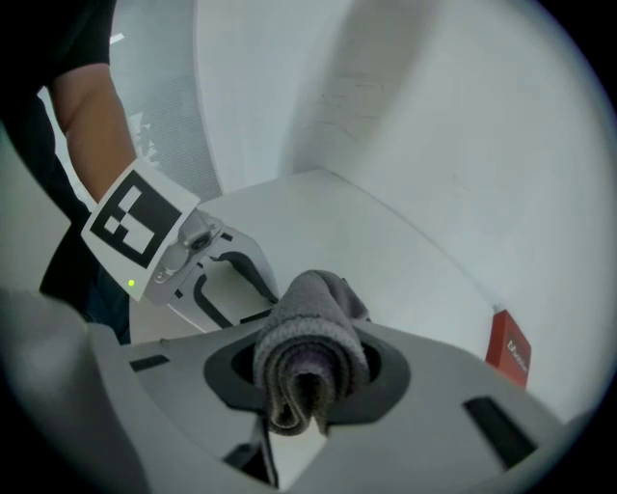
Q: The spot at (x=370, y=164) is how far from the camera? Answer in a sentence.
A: Its depth is about 0.345 m.
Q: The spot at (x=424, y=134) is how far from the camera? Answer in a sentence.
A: Its depth is about 0.207 m.
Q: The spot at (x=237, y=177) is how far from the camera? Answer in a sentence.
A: Its depth is about 1.222 m.
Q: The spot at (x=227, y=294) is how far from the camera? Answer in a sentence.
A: Its depth is about 0.194 m.
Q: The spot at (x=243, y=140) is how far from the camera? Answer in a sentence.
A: Its depth is about 1.041 m.
